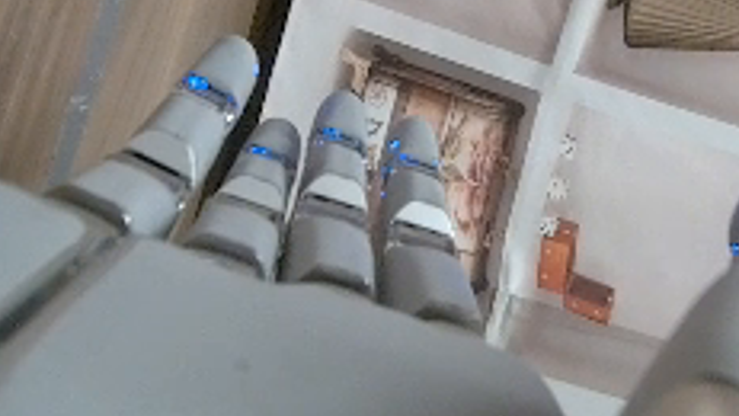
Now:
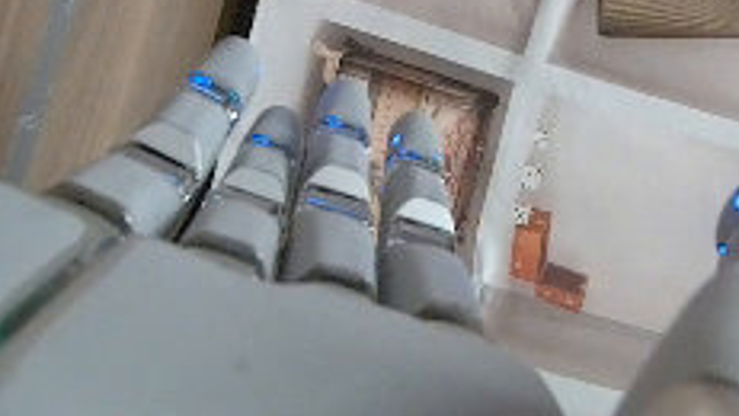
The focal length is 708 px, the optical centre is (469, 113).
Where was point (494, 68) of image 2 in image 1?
[521, 78]
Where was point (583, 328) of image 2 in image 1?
[612, 341]
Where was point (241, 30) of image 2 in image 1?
[271, 35]
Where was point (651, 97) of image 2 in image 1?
[677, 109]
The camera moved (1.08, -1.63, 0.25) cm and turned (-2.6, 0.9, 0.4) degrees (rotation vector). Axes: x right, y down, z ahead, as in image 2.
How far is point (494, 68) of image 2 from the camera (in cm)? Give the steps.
Match in image 1: (521, 78)
Lens distortion: small
Corrected for the turn = (521, 78) rotated by (2.6, -0.9, -0.4) degrees = (510, 45)
Shift in y = 45 - 68 = -23 px
Pixels from centre = 45 - 113 = -68 px
Depth = (focal length · move down - pixels from centre · move ahead) / shift = (708 · (-1.63) - (-68) · 0.25) / (-23) = (-1154.04 - (-17)) / (-23) = -1137.04 / (-23) = 49.4 cm
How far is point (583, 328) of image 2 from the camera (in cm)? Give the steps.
Match in image 1: (612, 341)
Lens distortion: small, but non-square pixels can throw off triangulation
Estimated depth ≈ 48.2 cm
